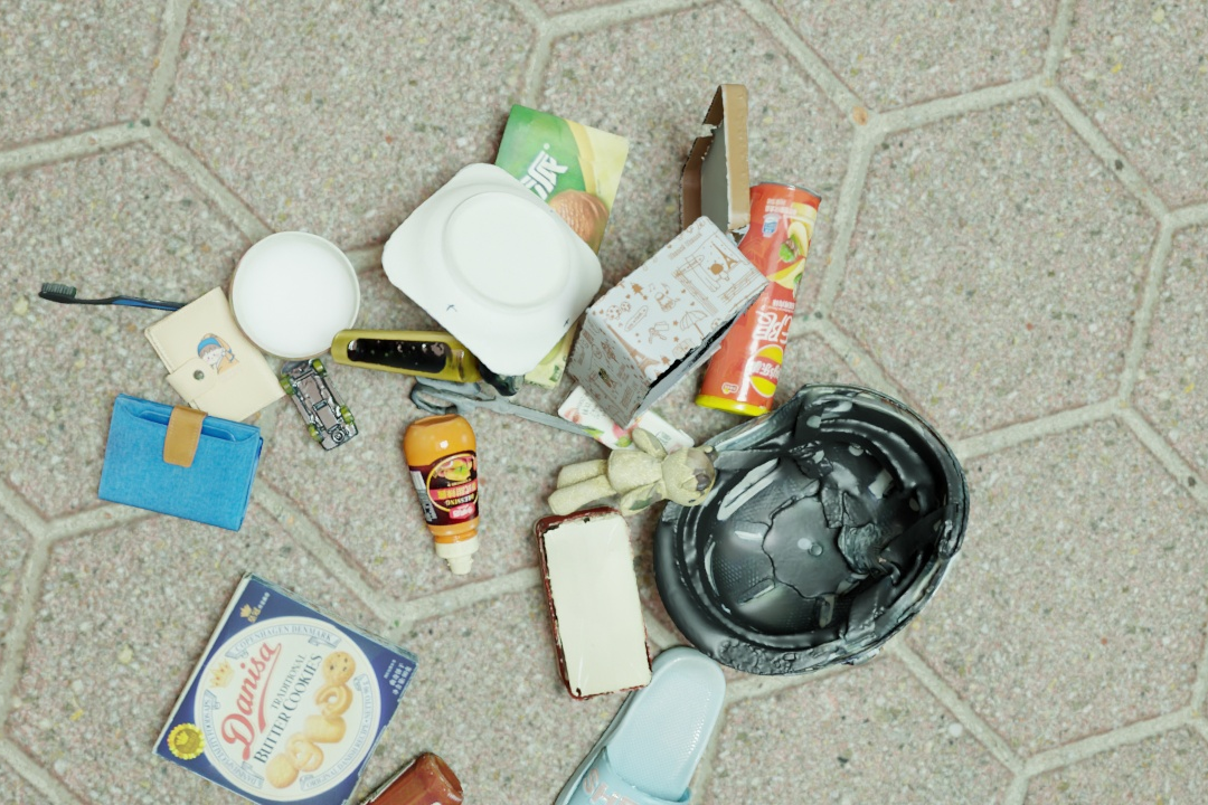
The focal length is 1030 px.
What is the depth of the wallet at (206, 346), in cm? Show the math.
Endpoints: (180, 309), (246, 418)
Actual span ≈ 11.7 cm
Span in the image = √((246 − 180)² + (418 − 309)²) = 127 px
Distance from the camera = focal length × actual span / span in the image = 1030 × 11.7 / 127 = 94.9 cm
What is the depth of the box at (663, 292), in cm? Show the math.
Endpoints: (746, 91), (575, 379)
Actual span ≈ 28.6 cm
Span in the image = √((746 − 575)² + (379 − 91)²) = 335 px
Distance from the camera = focal length × actual span / span in the image = 1030 × 28.6 / 335 = 87.9 cm
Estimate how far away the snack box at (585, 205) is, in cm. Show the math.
Endpoints: (595, 127), (524, 381)
Actual span ≈ 24.3 cm
Span in the image = √((595 − 524)² + (381 − 127)²) = 264 px
Distance from the camera = focal length × actual span / span in the image = 1030 × 24.3 / 264 = 94.8 cm
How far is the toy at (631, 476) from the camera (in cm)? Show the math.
Endpoints: (547, 498), (716, 473)
Actual span ≈ 15.1 cm
Span in the image = √((716 − 547)² + (498 − 473)²) = 171 px
Distance from the camera = focal length × actual span / span in the image = 1030 × 15.1 / 171 = 91.0 cm
